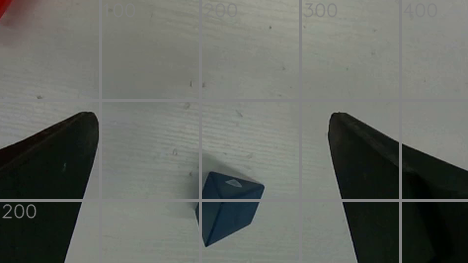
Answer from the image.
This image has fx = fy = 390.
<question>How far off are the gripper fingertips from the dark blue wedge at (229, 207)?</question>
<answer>8.8 centimetres</answer>
